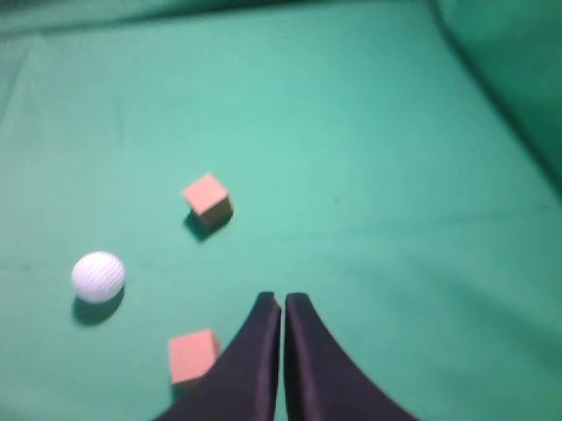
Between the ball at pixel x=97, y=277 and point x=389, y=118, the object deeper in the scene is point x=389, y=118.
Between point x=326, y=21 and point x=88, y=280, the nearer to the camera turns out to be point x=88, y=280.
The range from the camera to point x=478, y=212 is 0.36 m.
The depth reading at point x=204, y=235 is 0.38 m.
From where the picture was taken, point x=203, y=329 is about 0.34 m away.
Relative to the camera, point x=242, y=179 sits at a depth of 0.41 m.
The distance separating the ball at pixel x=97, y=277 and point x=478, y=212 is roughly 0.31 m.
